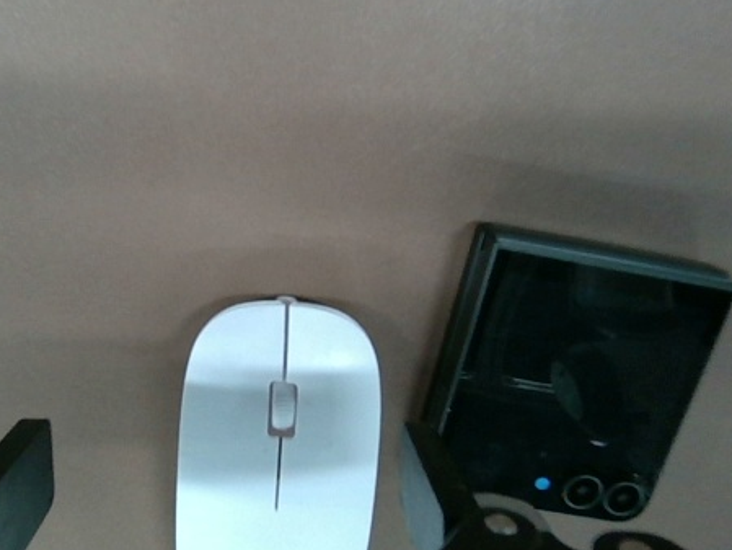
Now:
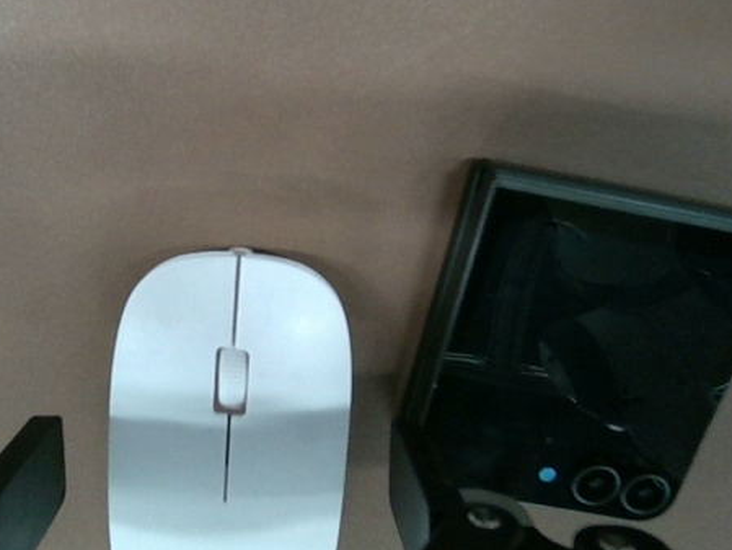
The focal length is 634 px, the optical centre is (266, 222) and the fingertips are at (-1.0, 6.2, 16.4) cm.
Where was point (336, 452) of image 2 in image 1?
[368, 468]
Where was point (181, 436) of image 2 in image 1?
[240, 456]
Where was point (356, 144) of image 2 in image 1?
[381, 210]
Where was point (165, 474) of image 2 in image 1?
[226, 488]
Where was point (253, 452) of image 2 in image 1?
[300, 469]
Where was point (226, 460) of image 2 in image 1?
[278, 476]
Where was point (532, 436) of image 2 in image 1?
[529, 451]
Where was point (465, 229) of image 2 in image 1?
[472, 280]
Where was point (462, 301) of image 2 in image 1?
[471, 339]
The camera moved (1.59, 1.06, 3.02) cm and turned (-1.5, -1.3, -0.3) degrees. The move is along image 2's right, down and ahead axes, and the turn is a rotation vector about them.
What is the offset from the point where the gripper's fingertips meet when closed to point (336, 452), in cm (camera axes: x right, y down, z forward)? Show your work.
In image 1: (368, 468)
Lens distortion: small
With the camera's turn undone = (368, 468) rotated by (1.5, 1.3, 0.3) degrees = (381, 451)
Disparity in x = 381 - 336 = 45 px
Pixels from centre = 381 - 266 = 115 px
Depth = (focal length · move right - pixels from centre · move ahead) / disparity = (634 · 1.59 - 115 · 3.02) / 45 = (1008.06 - 347.3) / 45 = 660.76 / 45 = 14.7 cm
Right of the camera = (x - centre x) · depth / focal length = (336 - 266) · 14.7 / 634 = 1.6 cm
Down from the camera = (y - centre y) · depth / focal length = (452 - 222) · 14.7 / 634 = 5.3 cm
From the fingertips = (right, down, depth) - fingertips = (1.6, 5.3, 14.7) - (-1.0, 6.2, 16.4) = (2.6, -0.9, -1.7) cm
Would closing now pinch that exact spot? maybe
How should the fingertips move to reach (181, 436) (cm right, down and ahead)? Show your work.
In image 1: (240, 456)
Lens distortion: small
With the camera's turn undone = (240, 456) rotated by (1.5, 1.3, 0.3) degrees = (253, 437)
Disparity in x = 253 - 181 = 72 px
Pixels from centre = 253 - 266 = -13 px
Depth = (focal length · move right - pixels from centre · move ahead) / disparity = (634 · 1.59 - (-13) · 3.02) / 72 = (1008.06 - (-39.26)) / 72 = 1047.32 / 72 = 14.5 cm
Right of the camera = (x - centre x) · depth / focal length = (181 - 266) · 14.5 / 634 = -1.9 cm
Down from the camera = (y - centre y) · depth / focal length = (436 - 222) · 14.5 / 634 = 4.9 cm
From the fingertips = (right, down, depth) - fingertips = (-1.9, 4.9, 14.5) - (-1.0, 6.2, 16.4) = (-0.9, -1.3, -1.9) cm
Would closing now pinch that exact spot? maybe
